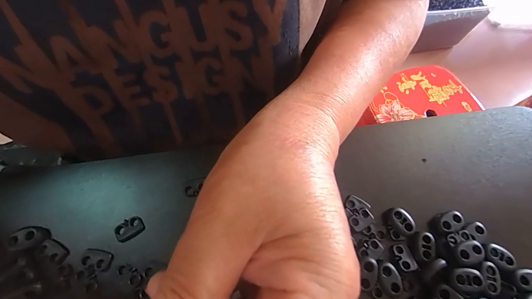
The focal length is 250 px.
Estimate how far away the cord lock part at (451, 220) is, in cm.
18.3
